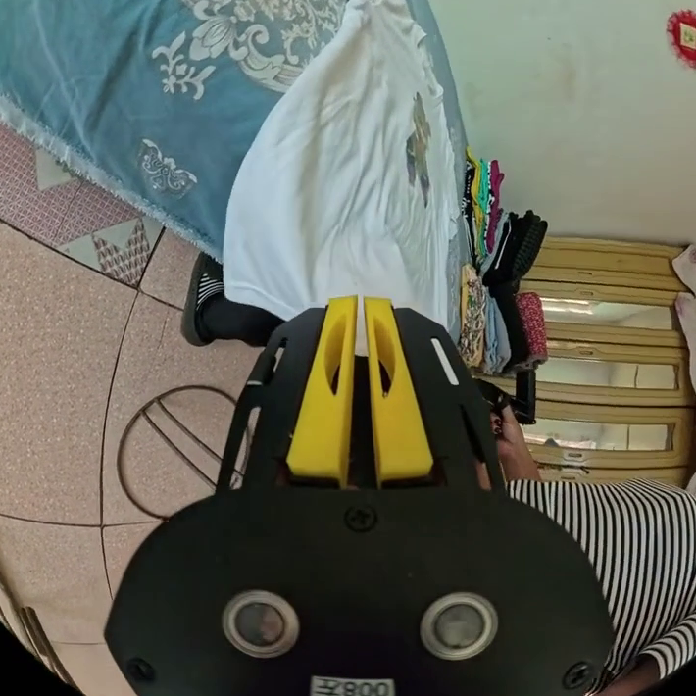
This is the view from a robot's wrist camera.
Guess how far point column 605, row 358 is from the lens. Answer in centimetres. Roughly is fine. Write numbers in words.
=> One hundred thirty-eight centimetres
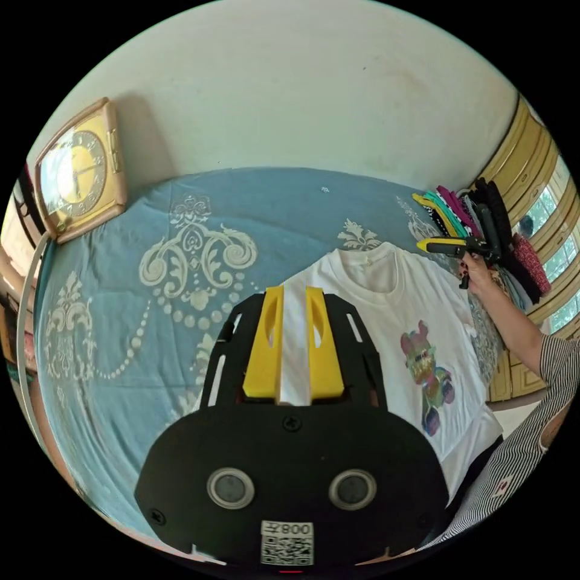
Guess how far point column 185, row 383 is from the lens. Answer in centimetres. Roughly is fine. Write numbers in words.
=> Twenty-two centimetres
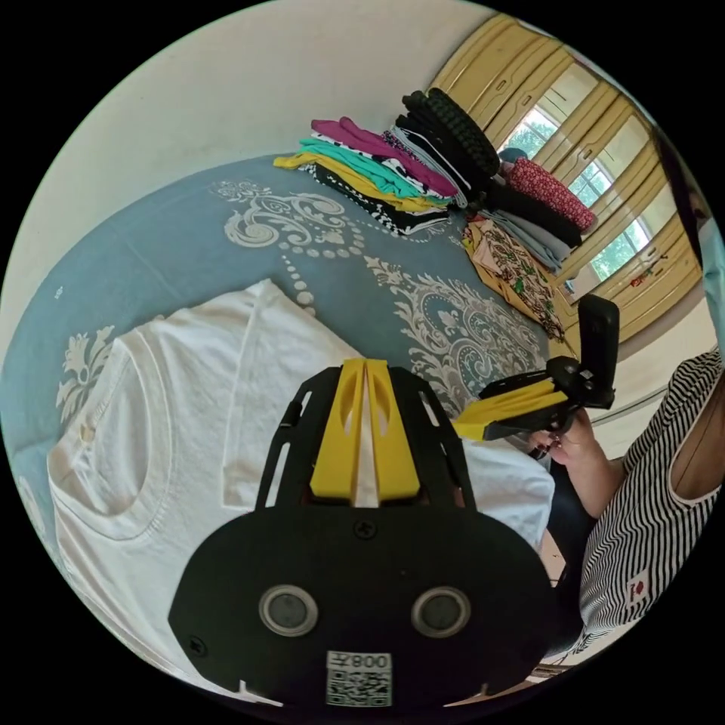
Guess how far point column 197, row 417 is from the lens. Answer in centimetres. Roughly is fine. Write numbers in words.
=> Sixteen centimetres
